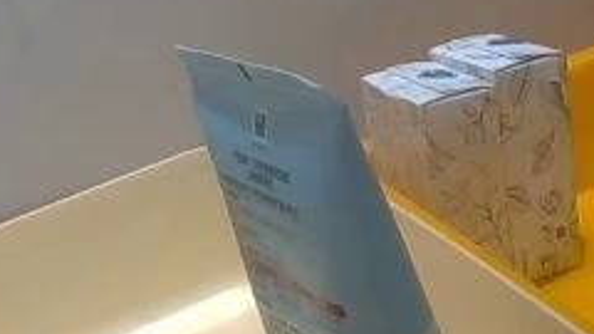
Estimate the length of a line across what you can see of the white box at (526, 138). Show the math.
True span ≈ 10.6 cm
Edge pixels: (490, 35), (572, 266)
Span in the image = √((572 − 490)² + (266 − 35)²) = 245 px
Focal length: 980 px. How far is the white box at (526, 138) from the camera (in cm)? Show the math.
Distance = focal length × true span / span in the image = 980 × 10.6 / 245 = 42.4 cm
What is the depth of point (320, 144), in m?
0.19
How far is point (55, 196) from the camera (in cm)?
46.1
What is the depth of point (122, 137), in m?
0.47
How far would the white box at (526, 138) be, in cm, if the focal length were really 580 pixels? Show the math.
Distance = focal length × true span / span in the image = 580 × 10.6 / 245 = 25.1 cm
